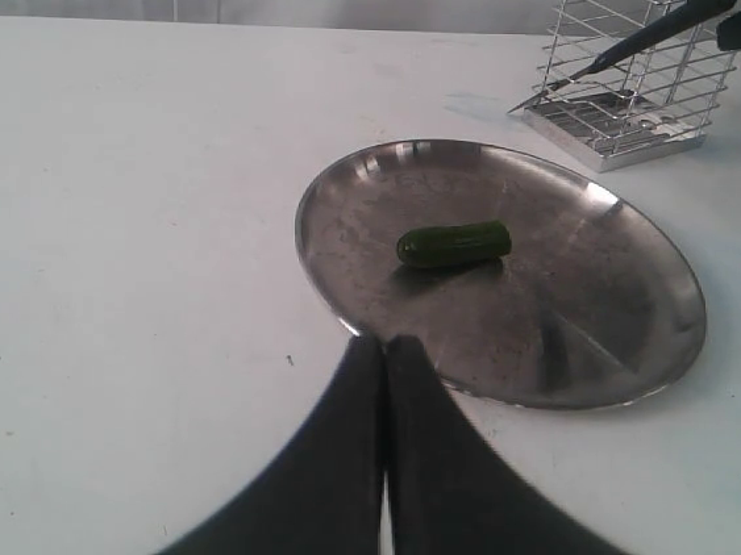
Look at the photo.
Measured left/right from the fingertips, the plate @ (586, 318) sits 0.124 meters to the right.
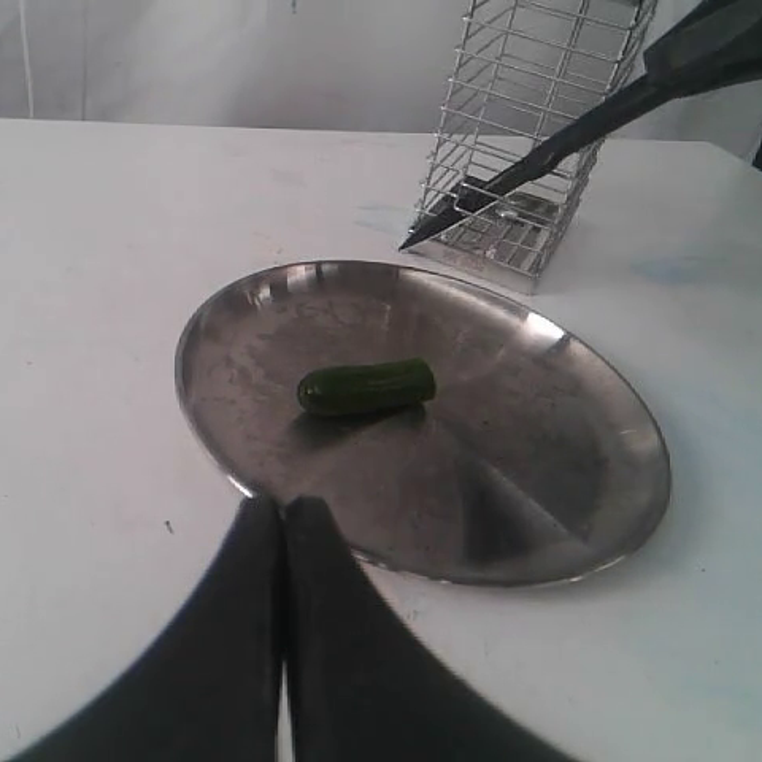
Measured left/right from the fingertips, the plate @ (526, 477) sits 0.124 meters to the right.
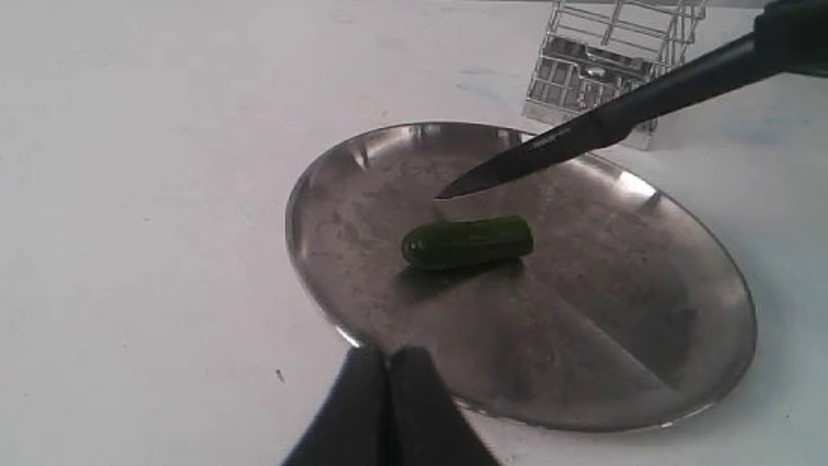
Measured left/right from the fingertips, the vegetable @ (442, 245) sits 0.033 meters to the right.
